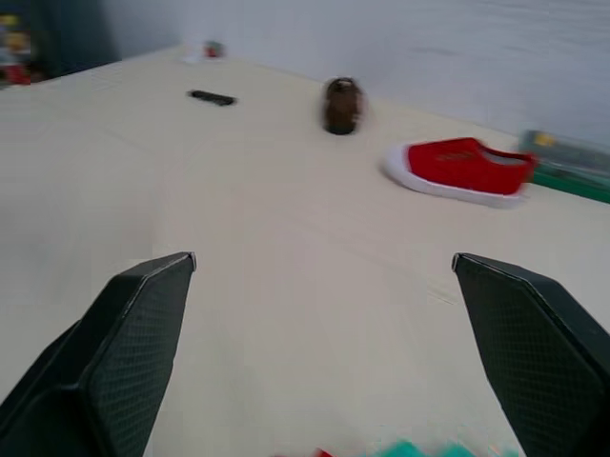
| foreground pick, the surface at x=487, y=169 vs the surface at x=156, y=288 | the surface at x=156, y=288 |
| the surface at x=335, y=109 observed depth | 56.3 cm |
| range to the surface at x=521, y=376 | 7.2 cm |
| the surface at x=528, y=165 depth | 43.6 cm |
